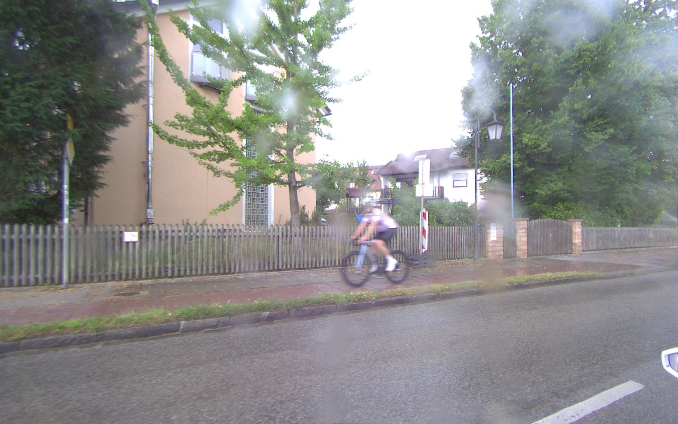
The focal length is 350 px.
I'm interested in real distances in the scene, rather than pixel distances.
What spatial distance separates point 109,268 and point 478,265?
28.6ft

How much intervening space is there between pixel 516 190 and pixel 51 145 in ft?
56.1

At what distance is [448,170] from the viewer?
35.6 meters

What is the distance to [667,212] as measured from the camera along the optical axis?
32.8m

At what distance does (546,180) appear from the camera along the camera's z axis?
14190 millimetres

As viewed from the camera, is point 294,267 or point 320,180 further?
point 320,180

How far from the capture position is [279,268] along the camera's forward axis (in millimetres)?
8042

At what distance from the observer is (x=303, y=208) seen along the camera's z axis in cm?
1873

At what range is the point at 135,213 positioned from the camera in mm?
11890

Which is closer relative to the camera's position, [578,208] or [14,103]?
[14,103]

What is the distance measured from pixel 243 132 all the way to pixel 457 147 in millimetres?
13069

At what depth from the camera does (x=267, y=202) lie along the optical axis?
16.8 meters

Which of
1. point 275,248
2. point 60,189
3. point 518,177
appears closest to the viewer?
point 60,189

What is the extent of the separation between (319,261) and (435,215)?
493cm

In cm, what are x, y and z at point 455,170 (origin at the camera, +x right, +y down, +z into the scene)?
(1156, -432, 3523)

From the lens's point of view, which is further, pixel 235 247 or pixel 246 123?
pixel 235 247

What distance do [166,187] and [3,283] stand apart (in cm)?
741

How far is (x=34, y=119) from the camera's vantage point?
5.48 meters

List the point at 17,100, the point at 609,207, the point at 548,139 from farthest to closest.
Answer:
the point at 609,207, the point at 548,139, the point at 17,100

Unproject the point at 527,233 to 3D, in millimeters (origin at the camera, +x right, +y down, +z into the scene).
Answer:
(7061, 692, 13244)

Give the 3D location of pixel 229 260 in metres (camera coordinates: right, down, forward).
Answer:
(-2.39, 0.94, 7.38)

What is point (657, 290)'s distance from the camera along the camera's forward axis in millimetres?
7385

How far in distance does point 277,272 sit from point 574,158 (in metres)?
13.7
